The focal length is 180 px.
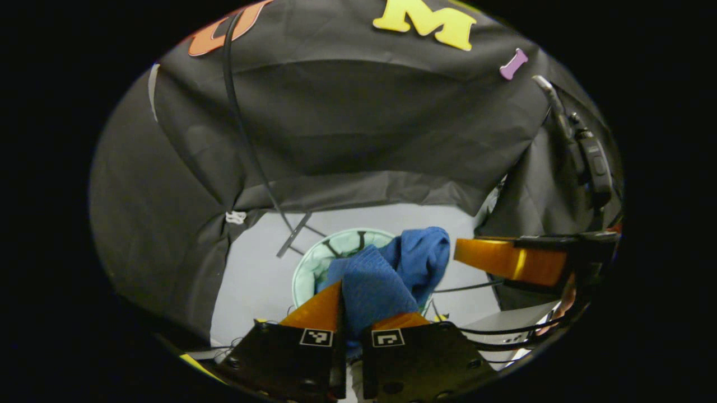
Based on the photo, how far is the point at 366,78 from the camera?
1.335ft

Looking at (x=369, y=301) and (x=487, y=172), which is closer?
(x=369, y=301)

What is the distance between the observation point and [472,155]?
0.633 meters

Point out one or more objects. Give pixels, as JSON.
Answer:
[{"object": "blue garment", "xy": [387, 274]}]

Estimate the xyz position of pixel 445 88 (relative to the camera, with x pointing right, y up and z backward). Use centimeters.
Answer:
(29.7, 45.5, -42.8)

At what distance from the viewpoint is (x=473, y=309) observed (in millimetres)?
756

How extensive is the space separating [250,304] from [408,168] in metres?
1.044

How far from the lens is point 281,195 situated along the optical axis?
0.787 meters

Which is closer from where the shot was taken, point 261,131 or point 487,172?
point 261,131

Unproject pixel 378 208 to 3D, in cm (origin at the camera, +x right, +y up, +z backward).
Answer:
(11.0, -1.2, -94.8)

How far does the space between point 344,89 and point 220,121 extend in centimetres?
44.4

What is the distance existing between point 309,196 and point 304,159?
0.218 meters

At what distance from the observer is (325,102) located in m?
0.471

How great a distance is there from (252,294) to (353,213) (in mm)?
715

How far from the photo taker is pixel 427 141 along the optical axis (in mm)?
614

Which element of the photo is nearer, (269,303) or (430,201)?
(269,303)

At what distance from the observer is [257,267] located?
29.43 inches

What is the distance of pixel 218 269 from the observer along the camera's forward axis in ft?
2.285
